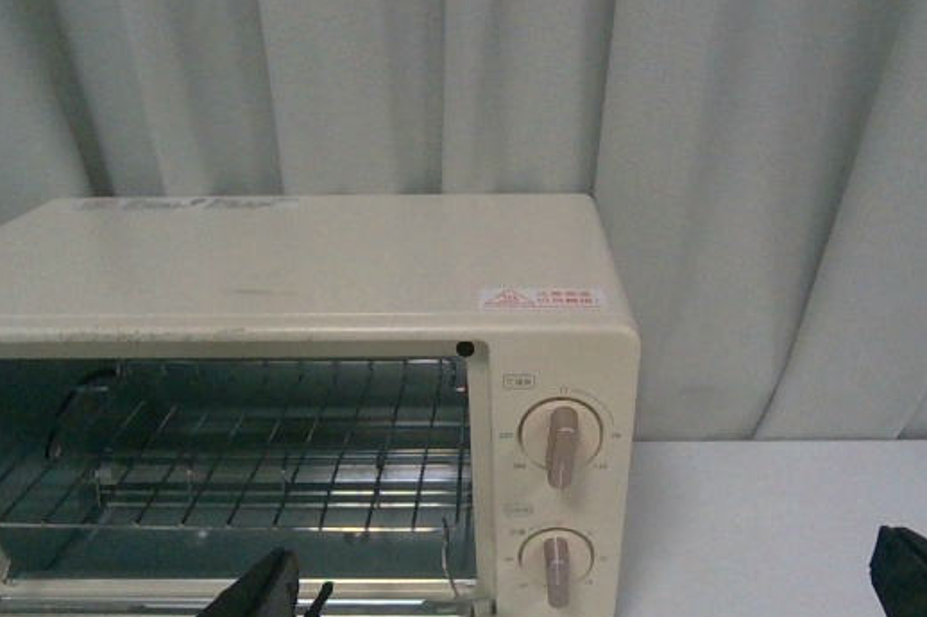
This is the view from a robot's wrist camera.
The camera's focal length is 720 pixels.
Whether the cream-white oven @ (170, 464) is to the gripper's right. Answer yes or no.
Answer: no
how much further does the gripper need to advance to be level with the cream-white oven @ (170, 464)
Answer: 311 millimetres ahead.
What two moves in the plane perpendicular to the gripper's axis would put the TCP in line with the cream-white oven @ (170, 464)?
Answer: Move the gripper 230 millimetres left and 210 millimetres down.
